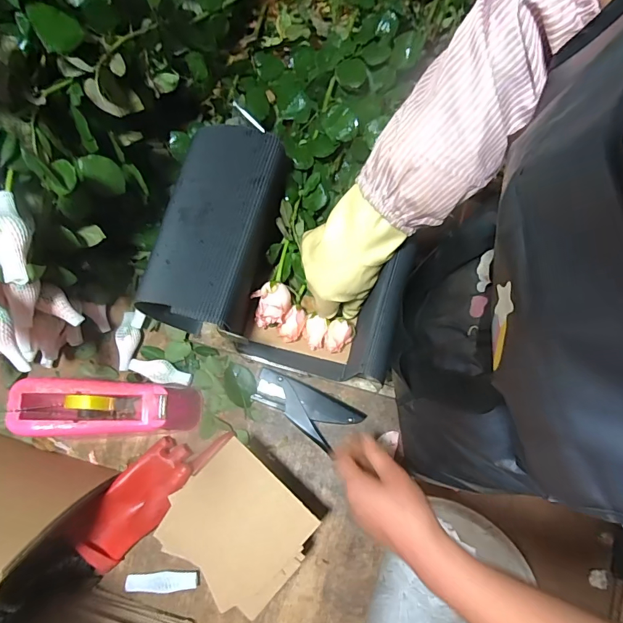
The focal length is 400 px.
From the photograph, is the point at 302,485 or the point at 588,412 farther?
the point at 302,485

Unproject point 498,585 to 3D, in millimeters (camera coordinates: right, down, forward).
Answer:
(157, 232, 328)

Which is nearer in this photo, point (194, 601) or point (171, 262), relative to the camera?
point (171, 262)

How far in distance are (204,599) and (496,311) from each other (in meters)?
0.51

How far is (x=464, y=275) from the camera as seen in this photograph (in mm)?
361

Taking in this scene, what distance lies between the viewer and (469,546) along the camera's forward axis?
3.483 ft

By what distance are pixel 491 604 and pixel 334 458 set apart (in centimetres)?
25.3

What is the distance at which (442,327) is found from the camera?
1.203ft

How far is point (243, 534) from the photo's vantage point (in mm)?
435

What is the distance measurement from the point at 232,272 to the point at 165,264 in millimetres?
69

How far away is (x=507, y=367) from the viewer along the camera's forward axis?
0.22 meters

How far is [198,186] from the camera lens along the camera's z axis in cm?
43.7

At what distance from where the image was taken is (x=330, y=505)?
0.52m

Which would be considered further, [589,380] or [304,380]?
[304,380]

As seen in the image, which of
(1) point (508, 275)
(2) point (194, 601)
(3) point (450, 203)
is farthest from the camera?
(2) point (194, 601)

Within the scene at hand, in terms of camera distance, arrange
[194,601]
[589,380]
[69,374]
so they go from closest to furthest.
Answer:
[589,380]
[194,601]
[69,374]

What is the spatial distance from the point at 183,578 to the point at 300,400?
274mm

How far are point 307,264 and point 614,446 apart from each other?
328 mm

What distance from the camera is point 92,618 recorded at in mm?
429

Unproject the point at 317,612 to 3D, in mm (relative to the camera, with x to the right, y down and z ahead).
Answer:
(8, 387, 486)

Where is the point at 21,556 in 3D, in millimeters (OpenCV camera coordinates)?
(-266, 225, 341)

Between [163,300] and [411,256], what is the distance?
10.43 inches

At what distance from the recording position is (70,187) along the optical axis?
0.37 meters
